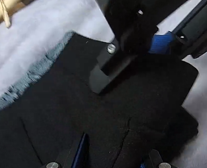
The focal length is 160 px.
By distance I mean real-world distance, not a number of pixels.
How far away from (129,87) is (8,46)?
0.32 metres

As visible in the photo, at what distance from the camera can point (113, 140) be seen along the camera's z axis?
4.33 inches

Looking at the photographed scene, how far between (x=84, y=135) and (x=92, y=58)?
0.237ft

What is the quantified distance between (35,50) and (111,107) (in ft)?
0.63

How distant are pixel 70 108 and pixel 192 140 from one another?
4.89 inches

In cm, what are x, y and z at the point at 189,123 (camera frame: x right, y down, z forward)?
(8.9, 4.0, 14.6)

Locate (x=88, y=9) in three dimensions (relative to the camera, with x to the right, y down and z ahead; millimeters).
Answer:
(-29, -147, 296)

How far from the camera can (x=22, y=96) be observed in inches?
6.78

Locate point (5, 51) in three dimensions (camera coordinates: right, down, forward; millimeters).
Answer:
(-213, -72, 301)

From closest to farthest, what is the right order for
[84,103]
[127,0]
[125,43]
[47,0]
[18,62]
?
[127,0], [125,43], [84,103], [18,62], [47,0]

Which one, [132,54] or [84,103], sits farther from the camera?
[84,103]

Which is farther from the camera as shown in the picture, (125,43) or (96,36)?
(96,36)

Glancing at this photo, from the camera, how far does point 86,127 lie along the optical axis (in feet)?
0.40

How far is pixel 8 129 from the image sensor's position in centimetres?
14.8

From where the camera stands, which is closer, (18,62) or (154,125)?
(154,125)

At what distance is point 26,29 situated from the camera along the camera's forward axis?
0.33m

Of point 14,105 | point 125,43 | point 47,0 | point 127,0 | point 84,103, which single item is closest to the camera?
point 127,0

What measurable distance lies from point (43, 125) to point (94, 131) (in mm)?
54

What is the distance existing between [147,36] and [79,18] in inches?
9.16

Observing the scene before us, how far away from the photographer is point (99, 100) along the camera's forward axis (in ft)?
0.42

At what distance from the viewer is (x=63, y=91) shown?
0.495 feet

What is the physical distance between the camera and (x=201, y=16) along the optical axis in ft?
0.29

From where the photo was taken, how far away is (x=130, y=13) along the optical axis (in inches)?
2.71
